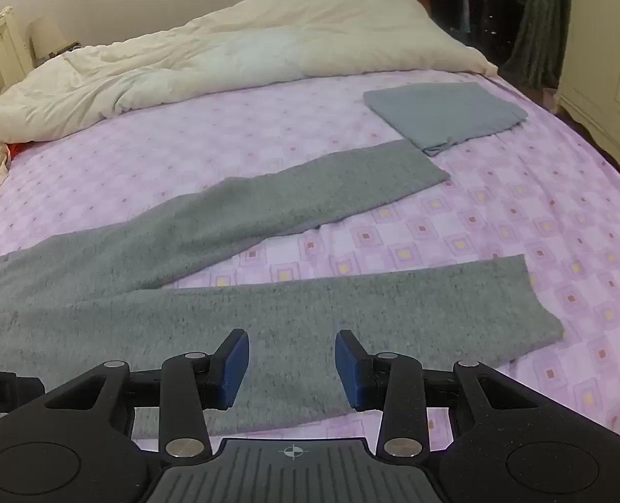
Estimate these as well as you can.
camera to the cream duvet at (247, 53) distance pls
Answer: Depth: 854 millimeters.
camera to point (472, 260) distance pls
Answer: Depth: 409 millimeters.
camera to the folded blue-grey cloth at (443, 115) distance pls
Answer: Depth: 628 millimeters.
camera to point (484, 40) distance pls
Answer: Depth: 1884 millimeters.
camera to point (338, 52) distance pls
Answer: Depth: 822 millimeters.
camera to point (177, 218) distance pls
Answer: Depth: 468 millimeters.
